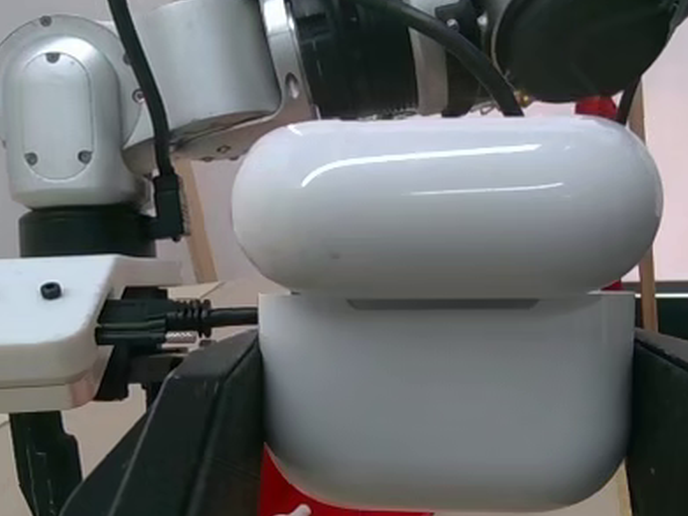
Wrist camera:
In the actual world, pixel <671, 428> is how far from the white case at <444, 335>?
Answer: Best guess: 2.9 cm.
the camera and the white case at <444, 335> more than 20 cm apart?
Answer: No
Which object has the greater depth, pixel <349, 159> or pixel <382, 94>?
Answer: Pixel <382, 94> is further.
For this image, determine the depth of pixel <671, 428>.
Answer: Roughly 7.7 cm.
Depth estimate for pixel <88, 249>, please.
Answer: Roughly 24.9 cm.
